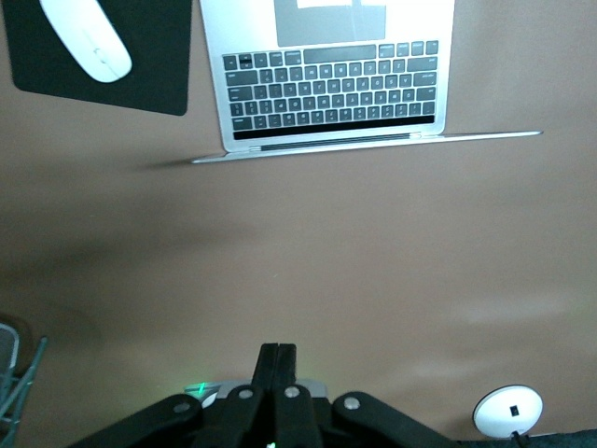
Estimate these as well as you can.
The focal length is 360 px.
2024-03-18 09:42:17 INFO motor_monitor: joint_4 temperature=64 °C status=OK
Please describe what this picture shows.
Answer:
The picture shows a brown surface with an open silver laptop and a white mouse on a dark mat at the top, a black mechanical gripper at the bottom, and a white round object at the lower right.
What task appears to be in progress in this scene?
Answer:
No specific task is evident, as the gripper is not visibly holding or manipulating anything.
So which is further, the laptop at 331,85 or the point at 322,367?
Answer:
point at 322,367
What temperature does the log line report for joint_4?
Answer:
64 °C
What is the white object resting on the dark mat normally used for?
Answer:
It is normally used to move the pointer on a computer screen.
